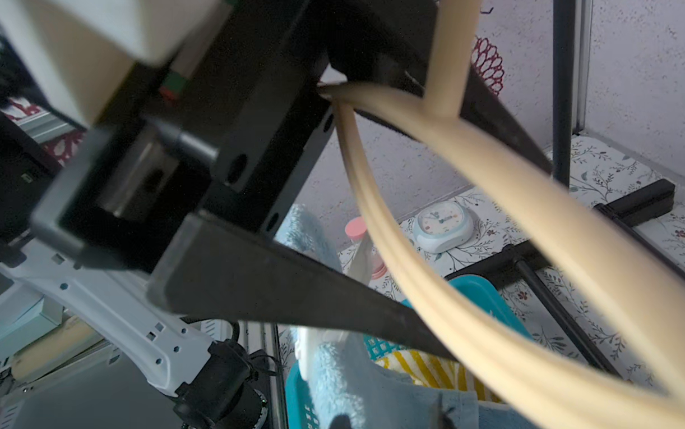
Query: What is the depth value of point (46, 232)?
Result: 77 mm
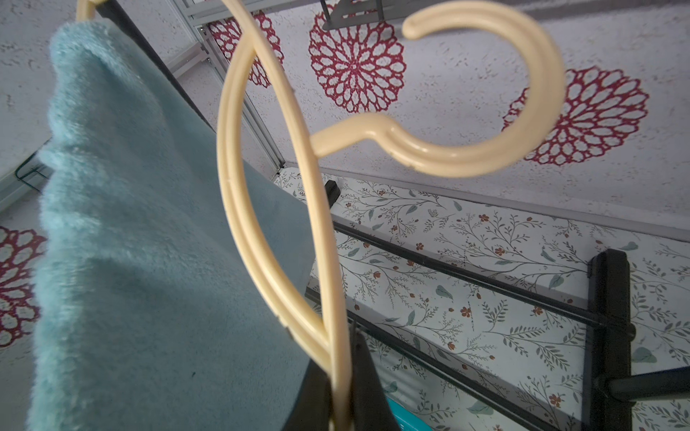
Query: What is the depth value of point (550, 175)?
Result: 466 mm
